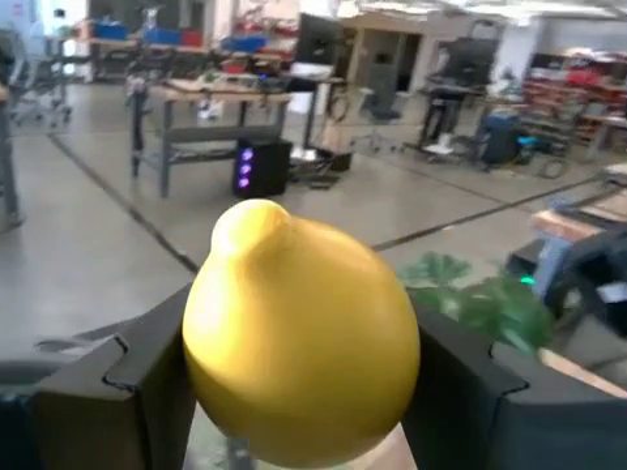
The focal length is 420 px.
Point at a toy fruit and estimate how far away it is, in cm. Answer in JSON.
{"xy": [299, 327], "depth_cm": 6.7}
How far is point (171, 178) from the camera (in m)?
4.061
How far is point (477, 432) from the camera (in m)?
0.065
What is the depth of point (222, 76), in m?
3.680
